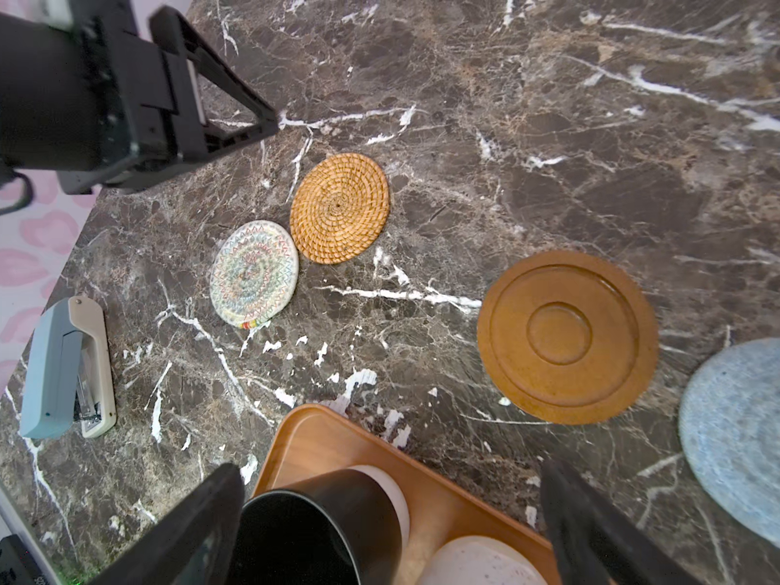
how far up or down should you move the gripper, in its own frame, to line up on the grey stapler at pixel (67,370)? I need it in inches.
The up/down offset of the grey stapler at pixel (67,370) from the tool axis, in the gripper's frame, is 5.3 in down.
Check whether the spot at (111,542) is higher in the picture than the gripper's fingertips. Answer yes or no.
No.
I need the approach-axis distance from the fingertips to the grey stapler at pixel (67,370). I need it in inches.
Around 8.3 in forward.
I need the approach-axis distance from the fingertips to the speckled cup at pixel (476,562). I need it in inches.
Around 1.4 in forward.
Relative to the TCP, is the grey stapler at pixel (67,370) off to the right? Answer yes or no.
no
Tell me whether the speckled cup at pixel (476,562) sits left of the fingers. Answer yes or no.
no
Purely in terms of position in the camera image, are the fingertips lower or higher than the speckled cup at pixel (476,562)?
In the camera image, the fingertips appear higher than the speckled cup at pixel (476,562).
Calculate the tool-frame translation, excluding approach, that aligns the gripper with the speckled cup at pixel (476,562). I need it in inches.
The gripper should go 1.8 in right and 4.3 in down.
